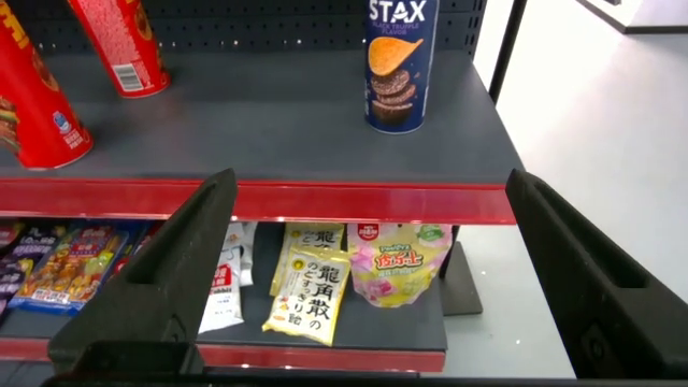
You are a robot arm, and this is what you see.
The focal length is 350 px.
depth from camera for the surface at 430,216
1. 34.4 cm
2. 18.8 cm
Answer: 1
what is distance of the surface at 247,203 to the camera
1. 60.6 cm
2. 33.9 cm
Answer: 2
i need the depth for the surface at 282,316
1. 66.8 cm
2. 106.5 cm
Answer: 1
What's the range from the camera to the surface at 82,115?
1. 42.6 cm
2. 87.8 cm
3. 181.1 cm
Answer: 1
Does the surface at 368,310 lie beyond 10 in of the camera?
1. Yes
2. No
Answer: 1
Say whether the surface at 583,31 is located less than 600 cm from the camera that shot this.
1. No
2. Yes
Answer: 2
